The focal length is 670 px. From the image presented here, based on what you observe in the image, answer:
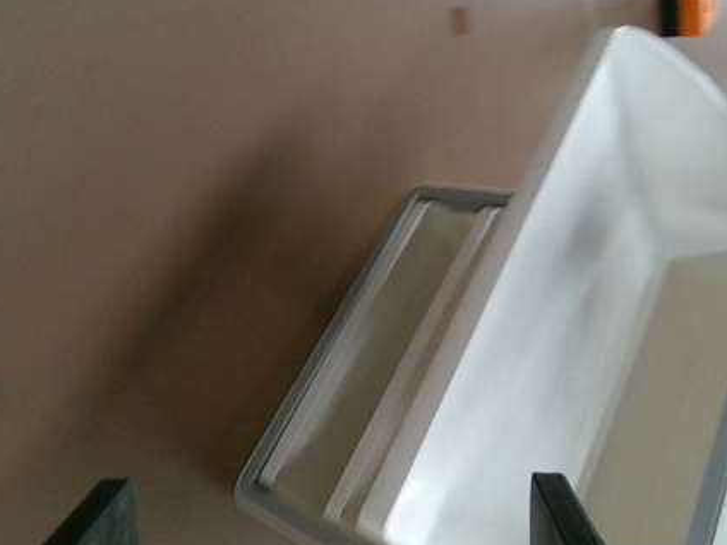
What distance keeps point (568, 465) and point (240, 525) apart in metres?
0.24

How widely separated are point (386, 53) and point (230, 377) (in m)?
0.27

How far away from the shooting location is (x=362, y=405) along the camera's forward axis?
48.0 centimetres

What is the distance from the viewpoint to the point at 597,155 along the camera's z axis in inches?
12.96

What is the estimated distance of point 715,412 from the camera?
363 millimetres

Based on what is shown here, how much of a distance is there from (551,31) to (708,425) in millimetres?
508

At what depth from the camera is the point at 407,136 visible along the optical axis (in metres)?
0.55

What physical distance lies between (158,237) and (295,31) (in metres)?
0.17

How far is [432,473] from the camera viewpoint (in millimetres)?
256

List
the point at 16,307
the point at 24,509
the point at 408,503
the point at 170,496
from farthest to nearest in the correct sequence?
the point at 170,496, the point at 24,509, the point at 16,307, the point at 408,503

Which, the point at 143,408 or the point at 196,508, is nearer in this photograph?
the point at 143,408

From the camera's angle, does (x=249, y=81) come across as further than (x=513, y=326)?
Yes

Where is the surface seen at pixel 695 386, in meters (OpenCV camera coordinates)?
(0.191, 0.065, 0.379)

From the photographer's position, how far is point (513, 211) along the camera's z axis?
285 mm

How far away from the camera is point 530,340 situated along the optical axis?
1.022 feet

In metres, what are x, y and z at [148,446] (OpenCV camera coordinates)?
(-0.129, 0.104, 0.406)

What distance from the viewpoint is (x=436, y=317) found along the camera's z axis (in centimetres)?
46.2

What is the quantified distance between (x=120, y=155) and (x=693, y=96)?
0.30 meters

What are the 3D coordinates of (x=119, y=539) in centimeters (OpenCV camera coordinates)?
(-5.2, 5.7, 14.5)

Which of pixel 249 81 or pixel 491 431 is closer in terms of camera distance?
pixel 491 431

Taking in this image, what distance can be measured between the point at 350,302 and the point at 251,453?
0.13 metres

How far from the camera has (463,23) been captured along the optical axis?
1.923 ft

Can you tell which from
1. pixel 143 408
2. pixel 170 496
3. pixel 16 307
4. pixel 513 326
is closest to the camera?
pixel 513 326
